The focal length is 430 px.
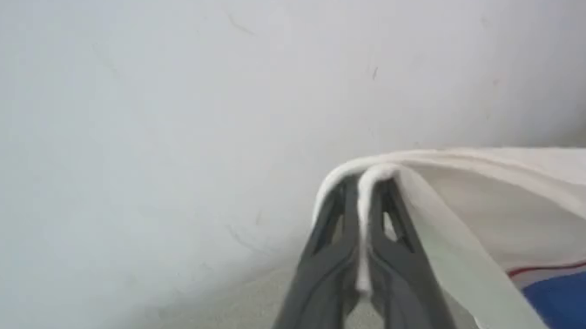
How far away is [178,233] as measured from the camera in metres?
0.581

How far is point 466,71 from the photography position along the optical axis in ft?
1.659

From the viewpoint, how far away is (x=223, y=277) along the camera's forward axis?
2.080 ft

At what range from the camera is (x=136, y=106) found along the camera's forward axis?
47.5 centimetres

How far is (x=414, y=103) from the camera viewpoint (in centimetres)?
52.1

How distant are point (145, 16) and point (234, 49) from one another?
0.276ft

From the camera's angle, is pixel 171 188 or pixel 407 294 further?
pixel 171 188

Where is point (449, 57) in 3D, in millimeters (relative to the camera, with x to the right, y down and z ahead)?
(189, -132, 491)

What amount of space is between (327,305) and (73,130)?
0.470 metres

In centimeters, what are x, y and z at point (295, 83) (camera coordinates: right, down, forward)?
(0.4, -9.0, 48.4)

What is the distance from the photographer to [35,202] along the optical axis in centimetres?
52.2

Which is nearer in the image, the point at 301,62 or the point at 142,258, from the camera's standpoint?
the point at 301,62

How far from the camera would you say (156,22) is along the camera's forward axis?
0.430 meters

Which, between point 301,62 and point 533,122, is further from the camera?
point 533,122

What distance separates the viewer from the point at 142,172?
0.521 meters

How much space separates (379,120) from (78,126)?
32.6 cm

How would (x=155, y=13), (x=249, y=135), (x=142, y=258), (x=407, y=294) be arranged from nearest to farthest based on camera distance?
(x=407, y=294) → (x=155, y=13) → (x=249, y=135) → (x=142, y=258)

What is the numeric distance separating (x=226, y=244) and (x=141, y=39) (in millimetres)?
287

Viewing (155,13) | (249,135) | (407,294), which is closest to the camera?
(407,294)

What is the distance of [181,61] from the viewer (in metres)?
0.453

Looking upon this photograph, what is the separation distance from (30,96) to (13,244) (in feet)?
0.640

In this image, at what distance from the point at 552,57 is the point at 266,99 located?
0.380 metres

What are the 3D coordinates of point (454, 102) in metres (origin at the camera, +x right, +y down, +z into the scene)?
(0.210, -0.082, 0.529)
